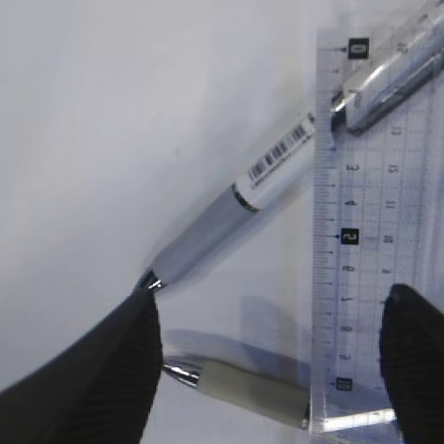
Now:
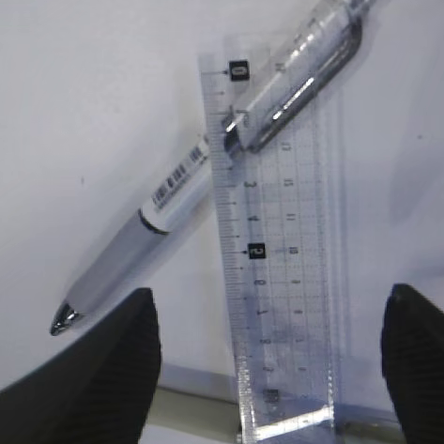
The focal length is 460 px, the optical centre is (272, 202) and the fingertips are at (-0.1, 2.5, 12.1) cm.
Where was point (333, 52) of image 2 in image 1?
out of view
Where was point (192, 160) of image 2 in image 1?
[294, 138]
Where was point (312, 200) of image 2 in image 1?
[415, 189]
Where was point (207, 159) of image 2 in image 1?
[311, 138]
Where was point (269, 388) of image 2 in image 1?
[343, 376]
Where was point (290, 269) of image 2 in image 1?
[382, 258]
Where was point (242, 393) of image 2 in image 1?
[314, 380]
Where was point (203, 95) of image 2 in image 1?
[316, 71]
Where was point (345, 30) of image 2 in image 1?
out of view
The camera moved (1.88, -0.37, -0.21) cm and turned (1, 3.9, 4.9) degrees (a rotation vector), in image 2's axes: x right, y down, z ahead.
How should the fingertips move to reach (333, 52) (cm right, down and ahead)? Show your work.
In image 1: out of view, so can't triangulate
Depth by eye ≈ 12.0 cm
Right of the camera = (x - centre x) * depth / focal length = (333 - 272) * 12.0 / 460 = 1.6 cm
Down from the camera = (y - centre y) * depth / focal length = (52 - 202) * 12.0 / 460 = -3.9 cm
From the fingertips = (right, down, depth) - fingertips = (1.6, -3.9, 12.0) - (-0.1, 2.5, 12.1) = (1.7, -6.4, -0.1) cm
Between the fingers? no
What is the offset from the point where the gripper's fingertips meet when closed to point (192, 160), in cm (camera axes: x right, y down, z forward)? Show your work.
In image 1: (294, 138)
Lens distortion: small
Without the rotation = (294, 138) rotated by (-1, -3.9, -4.9) degrees = (258, 146)
Parallax in x = 258 - 192 = 66 px
Pixels from centre = 258 - 272 = -14 px
Depth = (focal length * move right - pixels from centre * move ahead) / parallax = (460 * 1.88 - (-14) * (-0.21)) / 66 = (864.8 - 2.94) / 66 = 861.86 / 66 = 13.1 cm
Right of the camera = (x - centre x) * depth / focal length = (192 - 272) * 13.1 / 460 = -2.3 cm
Down from the camera = (y - centre y) * depth / focal length = (160 - 202) * 13.1 / 460 = -1.2 cm
From the fingertips = (right, down, depth) - fingertips = (-2.3, -1.2, 13.1) - (-0.1, 2.5, 12.1) = (-2.2, -3.7, 1.0) cm
Between the fingers? no
